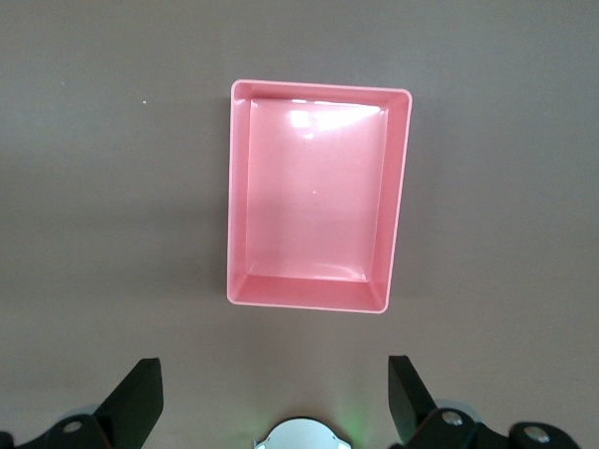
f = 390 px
depth to the spot at pixel <471, 289>: 66 cm
lens-to-spot at pixel <285, 207> distance: 64 cm
the spot at pixel <558, 392>–the spot at pixel <471, 289> distance: 27 cm
the spot at pixel <206, 409> distance from viewpoint: 73 cm
the spot at pixel <89, 182> z distance from camera: 64 cm
the spot at pixel <304, 243> distance from lens: 65 cm
depth at the spot at pixel <558, 392>: 70 cm
